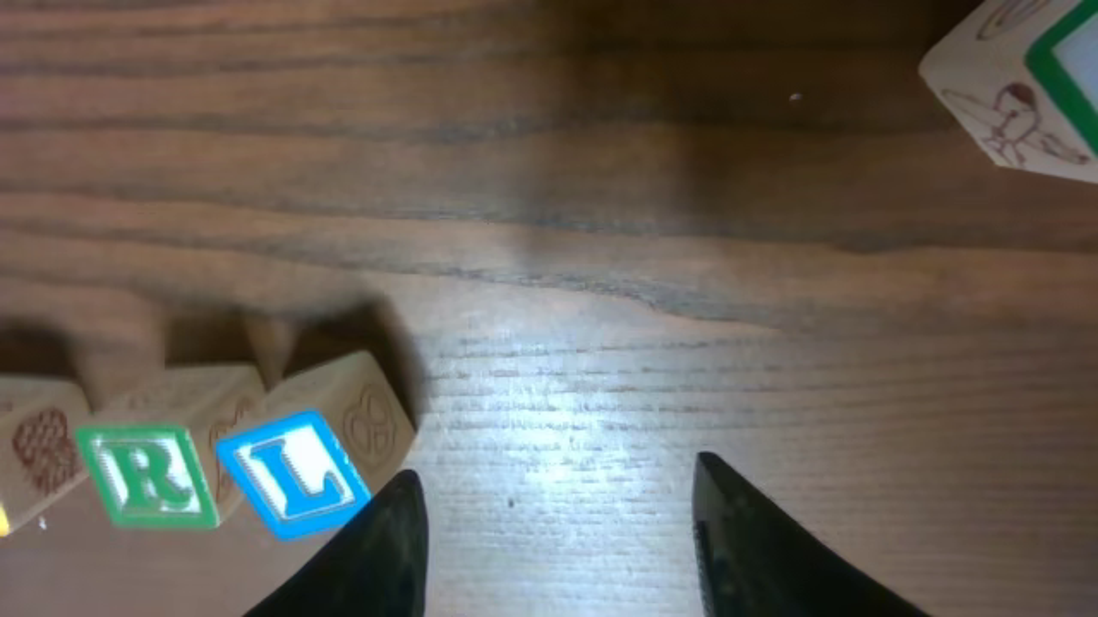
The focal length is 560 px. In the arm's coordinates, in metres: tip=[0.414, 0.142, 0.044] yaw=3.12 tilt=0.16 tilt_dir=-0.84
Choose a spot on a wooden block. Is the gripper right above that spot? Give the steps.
Wooden block: at (43, 403)
Where the gripper would land: (566, 375)
Gap right in the image ≈ -0.147 m
Gap up in the image ≈ -0.012 m
Image right, in the arm's axes = (cos(yaw), sin(yaw)) = (cos(3.12), sin(3.12)) = (-1.000, 0.022)
Image up, in the arm's axes = (-sin(yaw), cos(yaw)) = (-0.022, -1.000)
Move = gap right × image right + gap up × image up = -0.147 × (-1.000, 0.022) + (-0.012) × (-0.022, -1.000) = (0.147, 0.009) m
Target = tip + move = (0.414, 0.142) + (0.147, 0.009) = (0.561, 0.151) m
Distance to move = √(0.147² + 0.009²) = 0.147 m
Lined up (within 0.02 m)? 0.147 ≥ 0.02, so no
